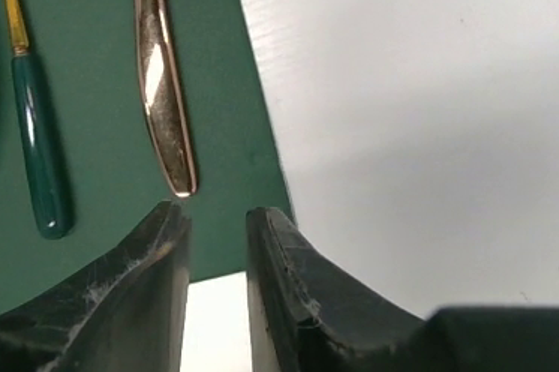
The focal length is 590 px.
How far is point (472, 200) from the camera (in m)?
0.248
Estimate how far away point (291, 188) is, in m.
0.254
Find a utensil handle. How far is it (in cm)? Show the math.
Position in the image: (161, 90)
Opposite edges: (139, 79), (178, 72)
Size in pixels = √((178 − 139)² + (79 − 72)²) = 40 px
Real size ≈ 1.7 cm
Distance from the camera = focal length × real size / size in pixels = 590 × 1.7 / 40 = 25.1 cm
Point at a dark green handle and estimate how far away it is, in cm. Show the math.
Position in the image: (38, 131)
Opposite edges: (24, 55), (57, 238)
Size in pixels = √((57 − 24)² + (238 − 55)²) = 186 px
Real size ≈ 8.1 cm
Distance from the camera = focal length × real size / size in pixels = 590 × 8.1 / 186 = 25.7 cm
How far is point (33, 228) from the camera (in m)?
0.266
